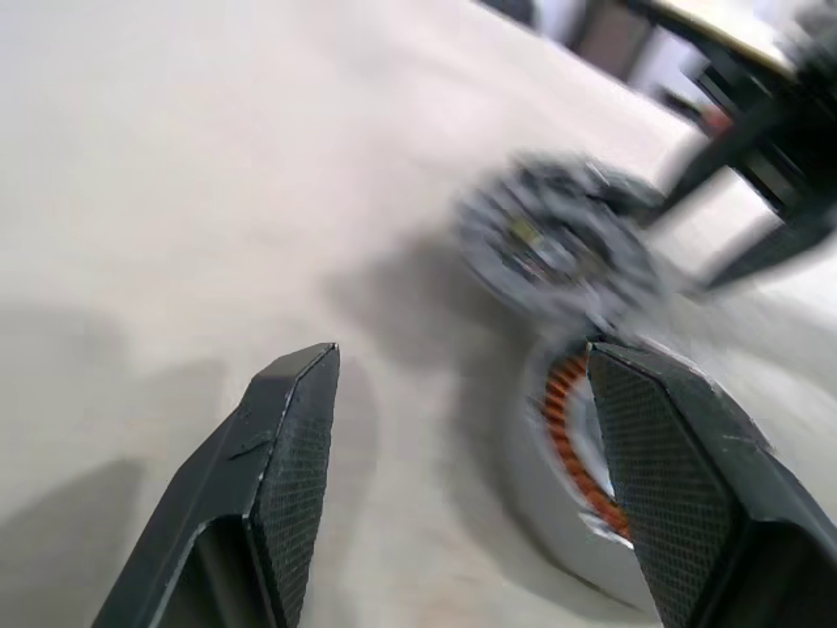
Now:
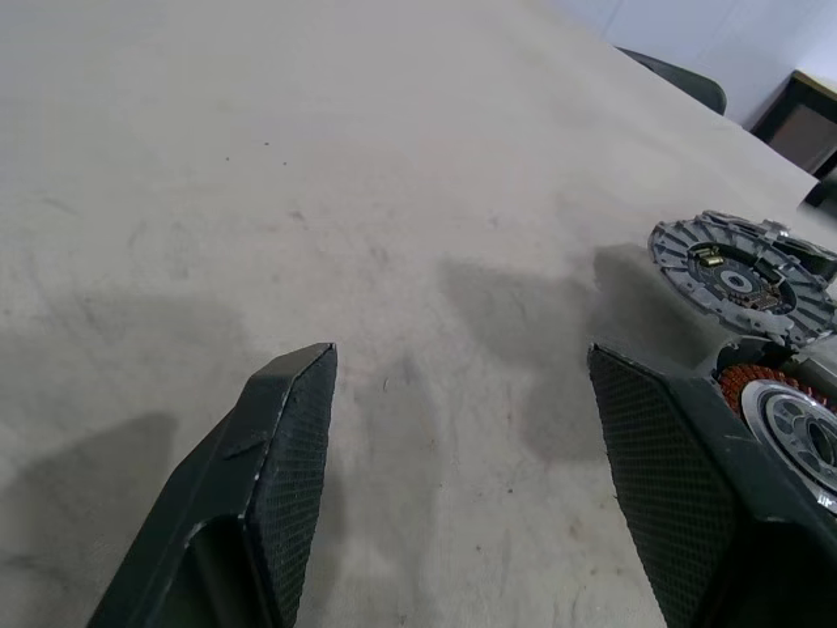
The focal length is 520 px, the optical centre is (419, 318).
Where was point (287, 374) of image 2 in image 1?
on the gripper
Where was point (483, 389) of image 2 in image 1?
hidden
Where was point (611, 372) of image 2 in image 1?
on the gripper
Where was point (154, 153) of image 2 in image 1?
out of view
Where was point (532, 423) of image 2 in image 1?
hidden
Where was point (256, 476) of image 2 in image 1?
on the gripper
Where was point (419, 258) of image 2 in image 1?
[127, 328]
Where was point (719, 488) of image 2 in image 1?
on the gripper
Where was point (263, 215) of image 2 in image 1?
out of view
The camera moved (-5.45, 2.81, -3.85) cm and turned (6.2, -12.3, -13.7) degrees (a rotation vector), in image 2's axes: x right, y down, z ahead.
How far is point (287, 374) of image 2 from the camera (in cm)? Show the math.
Match in image 1: it moves with the camera, so can't triangulate
Estimated depth ~ 8.0 cm
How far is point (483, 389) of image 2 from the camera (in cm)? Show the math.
Match in image 1: hidden, so can't triangulate
Estimated depth ~ 17.2 cm
